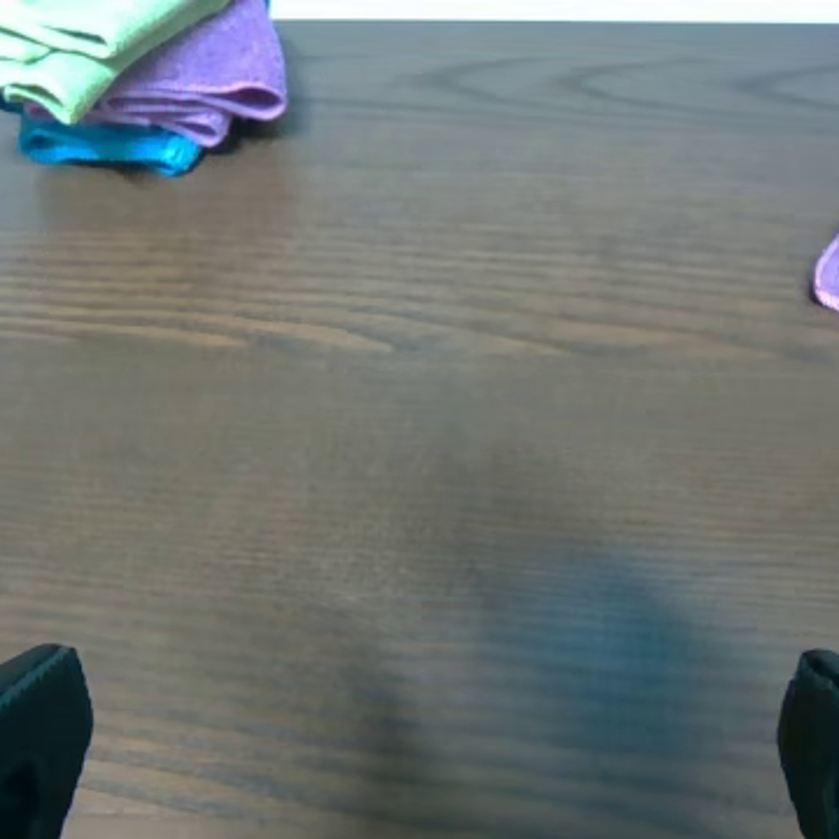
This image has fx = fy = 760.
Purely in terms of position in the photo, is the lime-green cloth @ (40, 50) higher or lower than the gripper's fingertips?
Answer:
In the photo, the lime-green cloth @ (40, 50) appears higher than the gripper's fingertips.
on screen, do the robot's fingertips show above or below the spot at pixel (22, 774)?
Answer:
In the photo, the robot's fingertips are above the spot at pixel (22, 774).
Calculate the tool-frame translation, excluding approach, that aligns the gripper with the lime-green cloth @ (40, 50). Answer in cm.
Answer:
The gripper should go 17.4 centimeters left and 7.4 centimeters up.
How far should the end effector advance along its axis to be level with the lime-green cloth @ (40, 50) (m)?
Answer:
0.304 meters or so.
